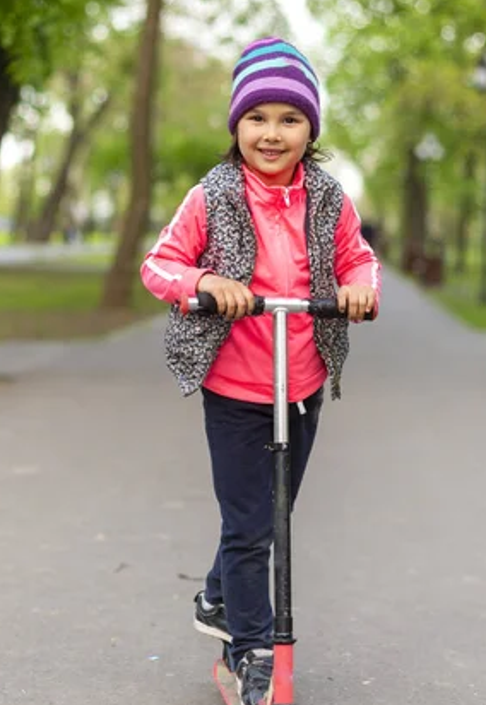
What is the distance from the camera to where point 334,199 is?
4.22m

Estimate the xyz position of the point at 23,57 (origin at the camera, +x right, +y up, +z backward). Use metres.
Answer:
(-1.68, 2.25, -11.69)

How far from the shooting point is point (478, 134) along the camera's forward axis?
4001 centimetres

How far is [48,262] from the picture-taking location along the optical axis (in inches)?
1799

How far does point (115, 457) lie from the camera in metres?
9.23

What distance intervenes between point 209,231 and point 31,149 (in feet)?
183

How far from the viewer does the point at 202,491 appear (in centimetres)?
810

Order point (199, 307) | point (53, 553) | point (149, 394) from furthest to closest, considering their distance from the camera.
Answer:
point (149, 394), point (53, 553), point (199, 307)

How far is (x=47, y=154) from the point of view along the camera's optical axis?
7633 centimetres

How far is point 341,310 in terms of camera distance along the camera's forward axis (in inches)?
155

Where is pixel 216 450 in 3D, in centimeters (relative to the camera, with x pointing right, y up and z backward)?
(-7, -27, -425)

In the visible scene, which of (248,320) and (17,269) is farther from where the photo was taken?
(17,269)

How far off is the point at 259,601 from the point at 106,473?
4.46 metres

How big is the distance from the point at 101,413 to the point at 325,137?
137 ft

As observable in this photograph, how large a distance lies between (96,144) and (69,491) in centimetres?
5299

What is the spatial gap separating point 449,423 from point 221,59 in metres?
29.9

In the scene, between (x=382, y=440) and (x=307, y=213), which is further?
(x=382, y=440)

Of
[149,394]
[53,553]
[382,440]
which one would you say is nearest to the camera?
[53,553]

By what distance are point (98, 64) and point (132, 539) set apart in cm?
3522

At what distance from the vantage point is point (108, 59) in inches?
1476

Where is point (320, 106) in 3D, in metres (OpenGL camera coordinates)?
(0.21, 0.66, -4.16)

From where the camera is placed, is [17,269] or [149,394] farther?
[17,269]

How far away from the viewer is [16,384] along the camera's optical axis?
13.1m
